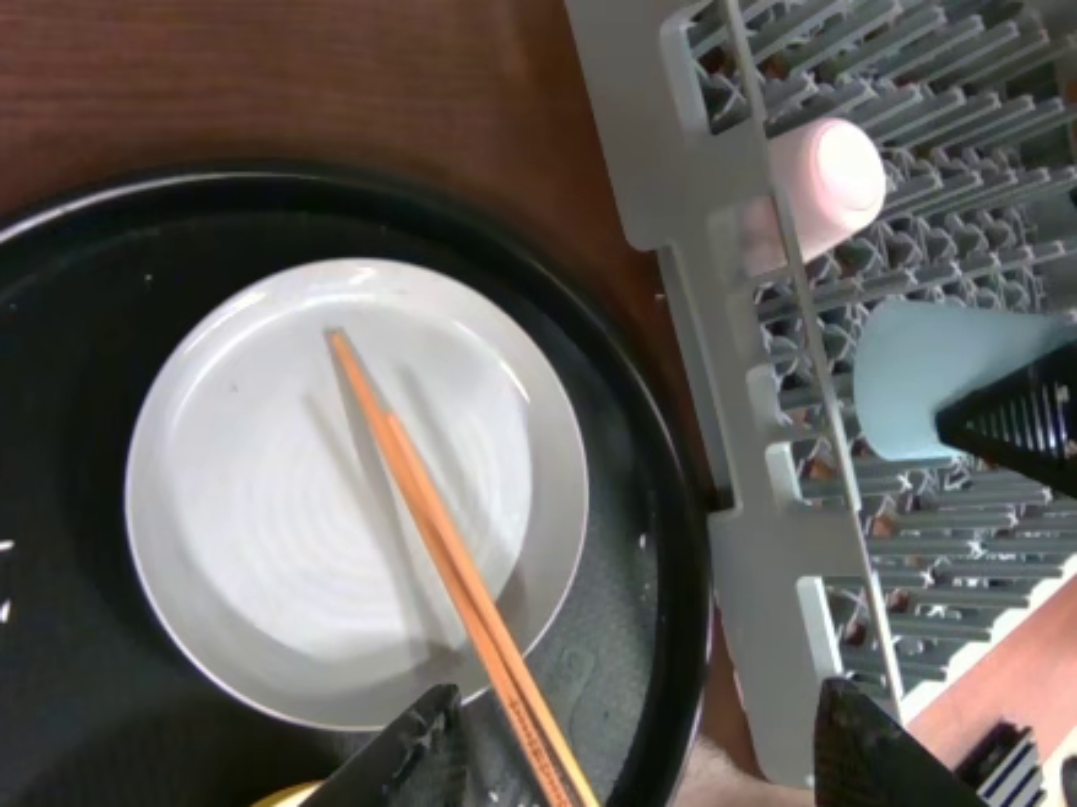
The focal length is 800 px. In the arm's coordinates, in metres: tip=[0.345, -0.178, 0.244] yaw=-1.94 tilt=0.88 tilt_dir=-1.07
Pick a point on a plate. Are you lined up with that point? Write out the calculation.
Plate: pixel (293, 589)
Spot straight below the gripper: (224, 624)
Offset right in the image ≈ 0.025 m
Offset up in the image ≈ 0.013 m
Image right, in the arm's axes = (cos(yaw), sin(yaw)) = (cos(-1.94), sin(-1.94)) = (-0.361, -0.933)
Image up, in the arm's axes = (-sin(yaw), cos(yaw)) = (0.933, -0.361)
Move = offset right × image right + offset up × image up = 0.025 × (-0.361, -0.933) + 0.013 × (0.933, -0.361) = (0.003, -0.028) m
Goal = tip + move = (0.345, -0.178) + (0.003, -0.028) = (0.348, -0.206) m
Length of the move = √(0.003² + (-0.028)²) = 0.028 m
Lined up (within 0.02 m)? 0.028 ≥ 0.02, so no
